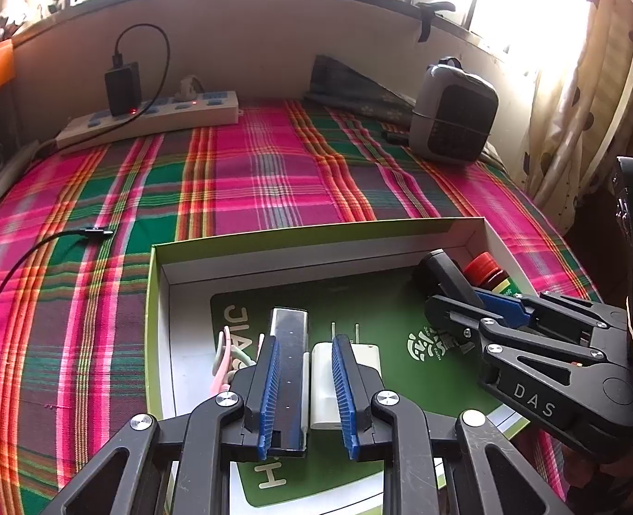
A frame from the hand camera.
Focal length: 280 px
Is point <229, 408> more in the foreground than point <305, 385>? yes
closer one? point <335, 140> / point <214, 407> point <214, 407>
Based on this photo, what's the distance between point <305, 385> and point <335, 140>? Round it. 29 centimetres
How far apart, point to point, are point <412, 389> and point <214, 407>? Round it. 11 centimetres
